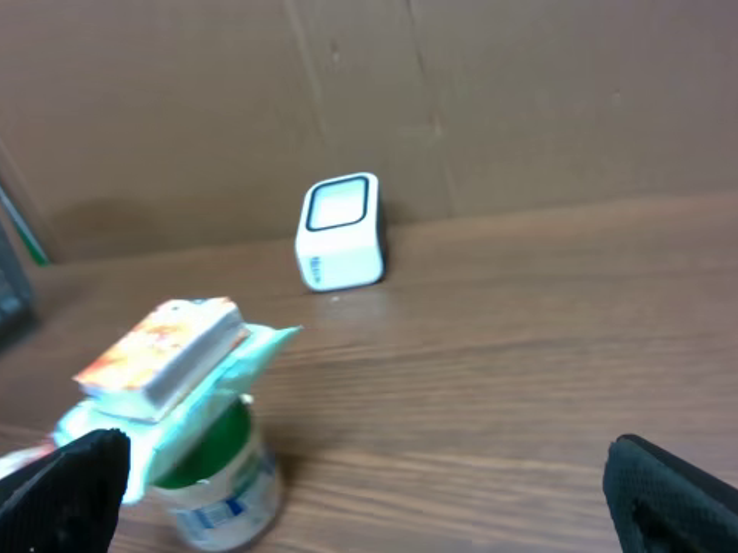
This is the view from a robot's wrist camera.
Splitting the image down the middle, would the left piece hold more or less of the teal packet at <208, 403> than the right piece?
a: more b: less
a
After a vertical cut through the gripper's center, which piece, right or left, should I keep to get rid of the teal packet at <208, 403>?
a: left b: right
b
